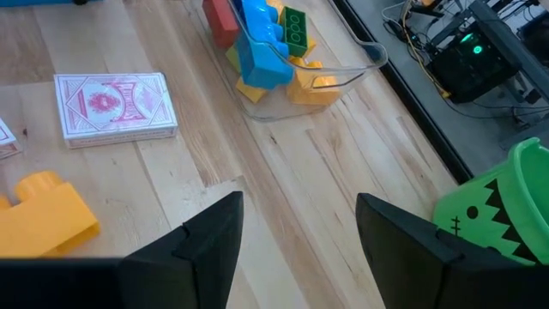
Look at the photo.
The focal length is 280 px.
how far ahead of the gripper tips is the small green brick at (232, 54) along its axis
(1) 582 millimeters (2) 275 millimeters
(2) 275 millimeters
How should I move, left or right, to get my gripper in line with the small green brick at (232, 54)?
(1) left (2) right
(1) left
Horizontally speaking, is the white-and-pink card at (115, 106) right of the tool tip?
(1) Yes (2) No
(2) No
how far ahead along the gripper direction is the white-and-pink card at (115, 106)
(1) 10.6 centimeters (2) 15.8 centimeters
(2) 15.8 centimeters
